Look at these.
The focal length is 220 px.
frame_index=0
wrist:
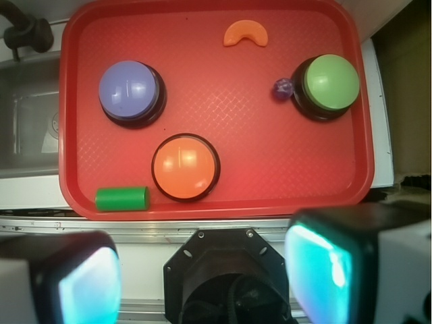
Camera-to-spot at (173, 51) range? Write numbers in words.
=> Thirty centimetres.
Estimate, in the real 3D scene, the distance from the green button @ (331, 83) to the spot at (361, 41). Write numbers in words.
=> Eleven centimetres.
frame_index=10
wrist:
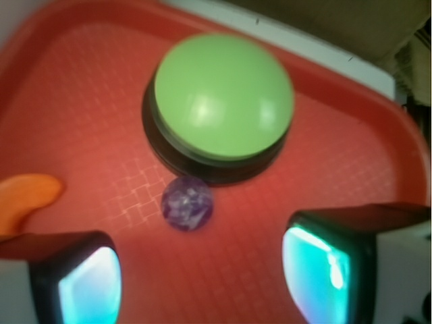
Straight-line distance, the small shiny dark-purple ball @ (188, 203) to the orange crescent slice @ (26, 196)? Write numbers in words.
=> Eight centimetres.
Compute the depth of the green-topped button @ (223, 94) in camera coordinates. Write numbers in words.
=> Ten centimetres.
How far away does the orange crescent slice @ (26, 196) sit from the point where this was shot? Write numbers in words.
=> Eleven centimetres.
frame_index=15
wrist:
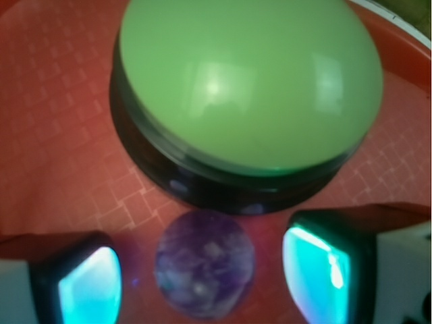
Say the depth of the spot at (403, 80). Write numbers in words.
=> Ten centimetres.
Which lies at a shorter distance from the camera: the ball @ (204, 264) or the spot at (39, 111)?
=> The ball @ (204, 264).
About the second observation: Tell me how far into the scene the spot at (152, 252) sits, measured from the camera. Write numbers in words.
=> Twelve centimetres.
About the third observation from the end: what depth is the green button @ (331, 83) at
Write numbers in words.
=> Twenty-six centimetres.
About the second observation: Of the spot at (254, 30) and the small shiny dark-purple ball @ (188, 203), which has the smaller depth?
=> The small shiny dark-purple ball @ (188, 203).
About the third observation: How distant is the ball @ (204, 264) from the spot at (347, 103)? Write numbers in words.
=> Five centimetres.
